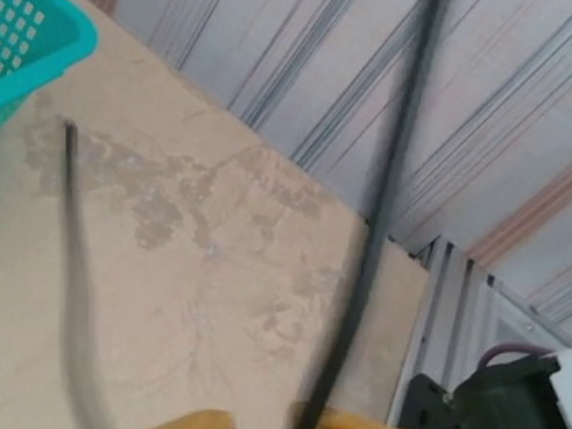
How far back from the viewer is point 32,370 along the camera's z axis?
1.270ft

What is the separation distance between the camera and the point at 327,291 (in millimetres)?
581

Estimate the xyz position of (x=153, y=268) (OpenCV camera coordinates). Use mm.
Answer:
(-102, 41, 488)

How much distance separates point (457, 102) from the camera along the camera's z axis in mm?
657

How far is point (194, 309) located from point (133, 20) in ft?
1.310

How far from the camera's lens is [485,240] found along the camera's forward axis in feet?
2.386

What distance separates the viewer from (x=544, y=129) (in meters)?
0.642

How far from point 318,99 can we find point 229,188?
17.4 cm

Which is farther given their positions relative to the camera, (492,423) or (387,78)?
(387,78)

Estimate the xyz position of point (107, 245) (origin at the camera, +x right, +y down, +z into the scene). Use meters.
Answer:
(-0.135, 0.023, 0.478)

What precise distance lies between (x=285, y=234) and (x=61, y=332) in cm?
24.3

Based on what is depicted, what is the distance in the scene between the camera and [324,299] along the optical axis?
0.572m

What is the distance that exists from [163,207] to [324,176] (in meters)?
0.267

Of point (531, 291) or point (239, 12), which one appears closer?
point (239, 12)

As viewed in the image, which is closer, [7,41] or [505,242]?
[7,41]

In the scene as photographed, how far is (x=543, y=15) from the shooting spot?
591mm

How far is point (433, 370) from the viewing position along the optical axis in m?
0.590
